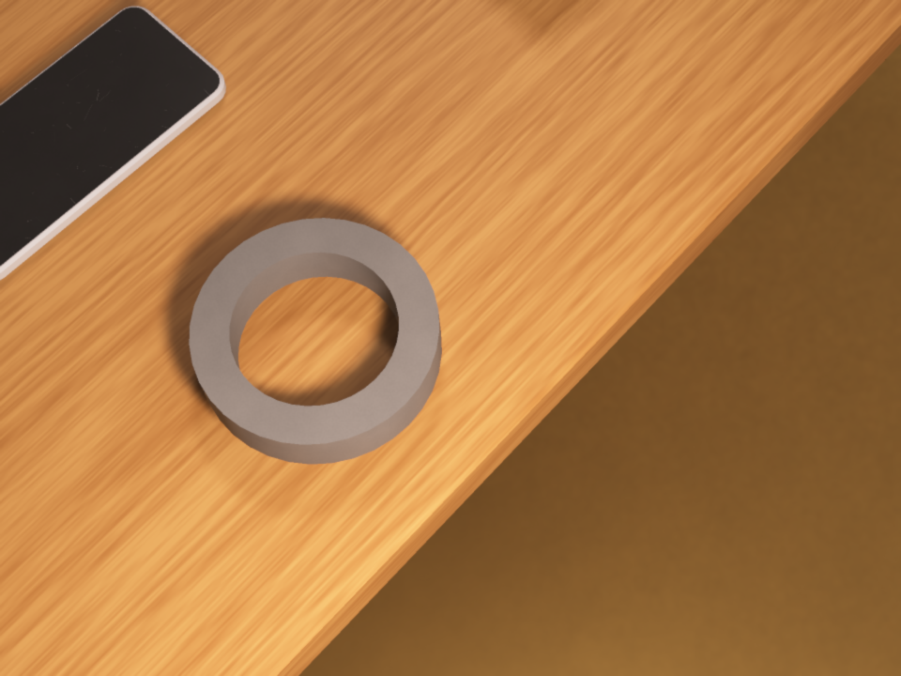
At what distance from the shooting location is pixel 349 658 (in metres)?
1.531

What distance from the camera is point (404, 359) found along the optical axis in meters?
0.666

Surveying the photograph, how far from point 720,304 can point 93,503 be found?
1.117 m

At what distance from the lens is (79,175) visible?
0.733 metres

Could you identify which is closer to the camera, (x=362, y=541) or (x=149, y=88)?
(x=362, y=541)

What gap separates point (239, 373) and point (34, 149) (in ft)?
0.561

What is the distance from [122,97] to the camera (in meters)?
0.751

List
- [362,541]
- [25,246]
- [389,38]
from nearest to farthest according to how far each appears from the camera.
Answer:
[362,541] → [25,246] → [389,38]

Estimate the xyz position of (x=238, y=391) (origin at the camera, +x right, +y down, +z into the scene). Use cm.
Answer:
(-9.3, 2.4, 66.3)

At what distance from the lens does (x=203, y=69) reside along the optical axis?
2.482 ft

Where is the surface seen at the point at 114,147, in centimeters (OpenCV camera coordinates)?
(-16.4, -9.3, 73.9)

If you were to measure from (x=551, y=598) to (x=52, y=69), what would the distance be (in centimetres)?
93.4

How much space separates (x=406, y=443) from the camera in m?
0.675

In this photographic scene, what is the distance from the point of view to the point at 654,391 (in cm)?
164.1

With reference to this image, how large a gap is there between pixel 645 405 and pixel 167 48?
38.01 inches

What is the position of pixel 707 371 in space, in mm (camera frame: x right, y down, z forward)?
(279, 36, 1649)

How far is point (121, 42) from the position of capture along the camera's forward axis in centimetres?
76.6

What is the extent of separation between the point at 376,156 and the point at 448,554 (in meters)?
0.890

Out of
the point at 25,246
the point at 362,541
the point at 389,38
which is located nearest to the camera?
the point at 362,541

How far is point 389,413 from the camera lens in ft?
2.151

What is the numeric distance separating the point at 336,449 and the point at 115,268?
0.488ft

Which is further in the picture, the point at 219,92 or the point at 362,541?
the point at 219,92
